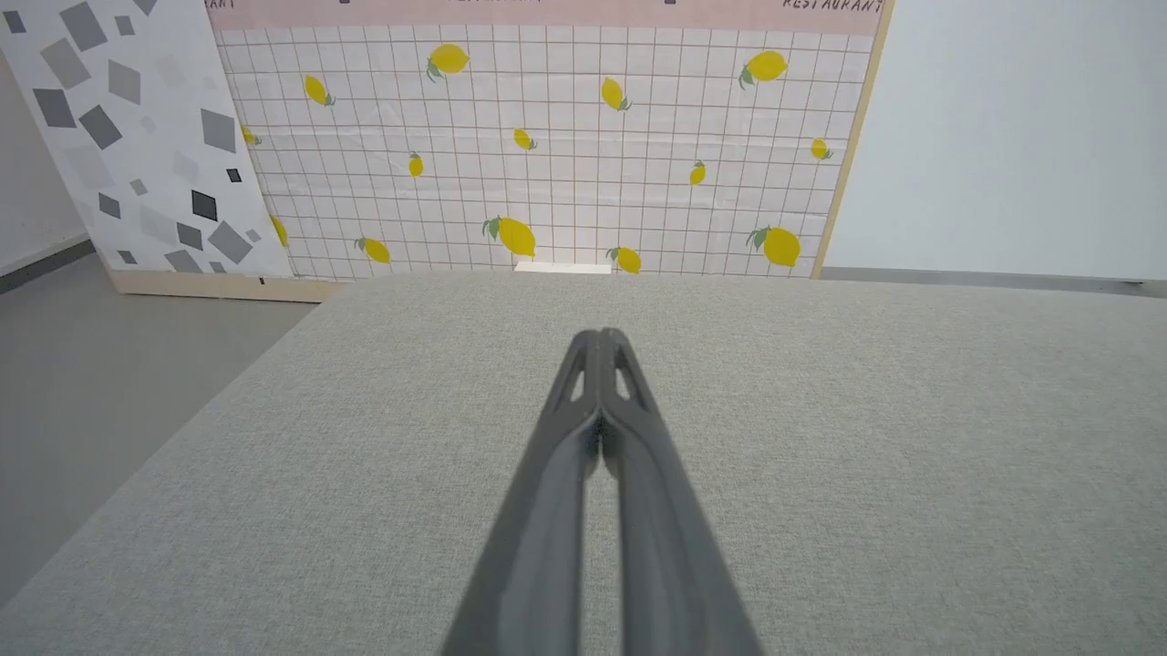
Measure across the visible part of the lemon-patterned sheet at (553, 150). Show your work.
Real size: about 121.7 cm
Edge pixels: (251, 153), (846, 149)
Apparent size = sqrt((846 - 251)^2 + (153 - 149)^2) = 595 px
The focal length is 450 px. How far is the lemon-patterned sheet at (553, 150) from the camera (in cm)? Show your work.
Distance from the camera = focal length * real size / apparent size = 450 * 121.7 / 595 = 92.0 cm
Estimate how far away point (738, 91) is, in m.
0.81
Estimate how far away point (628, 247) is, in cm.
98.7
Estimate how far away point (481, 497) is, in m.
0.25
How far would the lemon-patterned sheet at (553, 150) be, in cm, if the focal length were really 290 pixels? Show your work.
Distance from the camera = focal length * real size / apparent size = 290 * 121.7 / 595 = 59.3 cm
